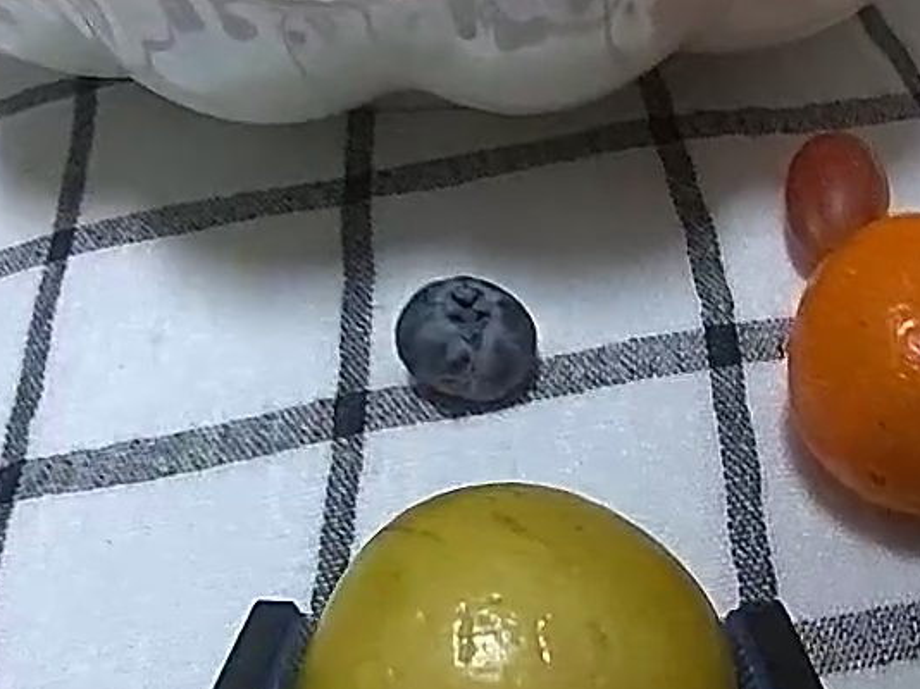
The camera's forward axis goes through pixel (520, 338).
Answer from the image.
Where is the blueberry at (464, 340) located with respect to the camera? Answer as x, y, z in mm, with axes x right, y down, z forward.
-8, -3, 164

